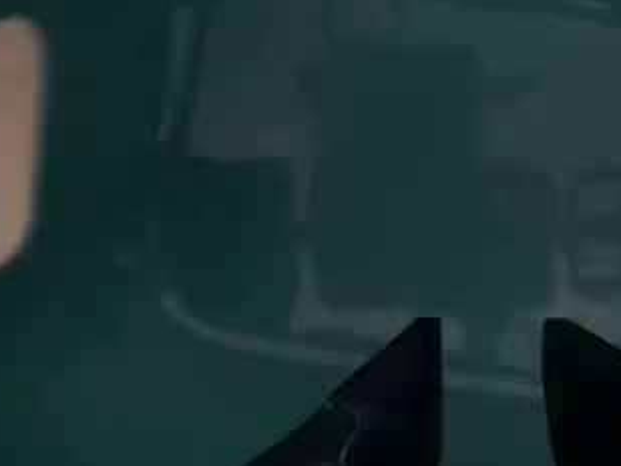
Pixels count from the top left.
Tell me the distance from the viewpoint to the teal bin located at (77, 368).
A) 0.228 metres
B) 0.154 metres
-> B)
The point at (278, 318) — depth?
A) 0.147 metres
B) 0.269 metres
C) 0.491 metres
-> A)
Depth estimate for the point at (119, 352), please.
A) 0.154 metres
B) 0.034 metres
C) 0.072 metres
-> A)
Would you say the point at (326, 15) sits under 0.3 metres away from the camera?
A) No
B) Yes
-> B)
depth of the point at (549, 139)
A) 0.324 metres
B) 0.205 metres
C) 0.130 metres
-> C)
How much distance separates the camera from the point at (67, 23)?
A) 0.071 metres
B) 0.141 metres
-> B)
